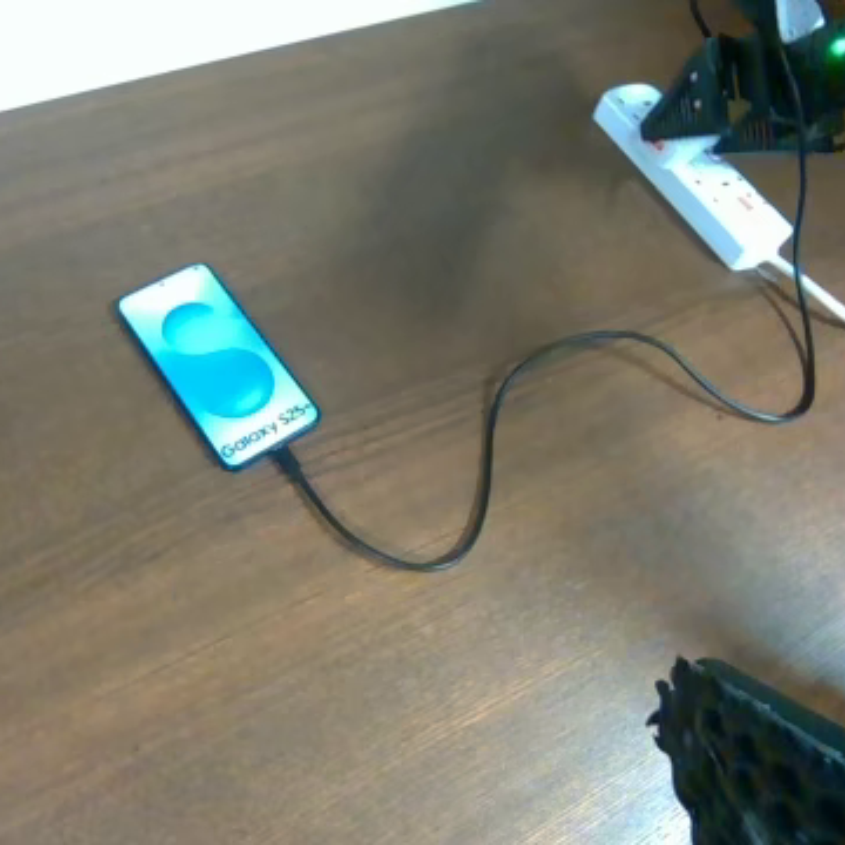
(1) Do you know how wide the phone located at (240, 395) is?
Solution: approx. 7.3 cm
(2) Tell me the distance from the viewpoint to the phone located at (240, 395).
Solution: approx. 51.7 cm
